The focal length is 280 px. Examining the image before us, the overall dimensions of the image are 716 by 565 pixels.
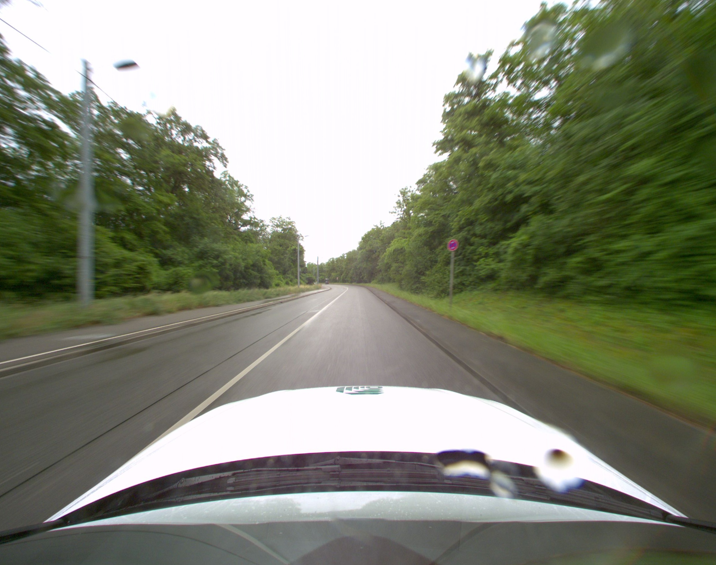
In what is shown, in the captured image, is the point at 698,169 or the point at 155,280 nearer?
the point at 698,169

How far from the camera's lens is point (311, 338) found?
7.58 metres

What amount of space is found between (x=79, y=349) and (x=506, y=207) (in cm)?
1697

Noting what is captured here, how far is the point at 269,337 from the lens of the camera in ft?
25.7

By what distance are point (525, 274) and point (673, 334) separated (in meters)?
6.87

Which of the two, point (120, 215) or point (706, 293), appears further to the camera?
point (120, 215)

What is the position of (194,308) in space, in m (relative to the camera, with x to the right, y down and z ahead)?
(-8.56, 1.31, 14.79)

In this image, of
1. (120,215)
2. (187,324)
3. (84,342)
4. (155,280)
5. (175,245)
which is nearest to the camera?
(84,342)

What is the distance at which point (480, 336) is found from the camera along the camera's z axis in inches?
270

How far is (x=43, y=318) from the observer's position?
7.75 metres

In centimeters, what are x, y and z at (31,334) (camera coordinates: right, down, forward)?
(-845, 133, 732)

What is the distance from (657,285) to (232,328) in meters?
11.4

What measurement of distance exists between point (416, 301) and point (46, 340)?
14.1m

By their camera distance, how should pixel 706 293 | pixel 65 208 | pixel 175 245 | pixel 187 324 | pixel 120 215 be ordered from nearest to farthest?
pixel 706 293, pixel 187 324, pixel 65 208, pixel 120 215, pixel 175 245

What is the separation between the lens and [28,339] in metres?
6.95

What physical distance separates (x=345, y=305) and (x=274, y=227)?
58282 millimetres

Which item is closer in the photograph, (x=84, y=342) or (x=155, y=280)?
(x=84, y=342)

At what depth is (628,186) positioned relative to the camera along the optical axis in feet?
23.3

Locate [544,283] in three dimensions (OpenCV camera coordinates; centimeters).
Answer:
(673, 4, 1033)

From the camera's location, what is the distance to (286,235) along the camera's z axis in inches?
2745

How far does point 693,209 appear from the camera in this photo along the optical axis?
5.80 meters

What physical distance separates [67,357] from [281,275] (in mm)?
47813

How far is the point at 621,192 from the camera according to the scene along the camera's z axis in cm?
753
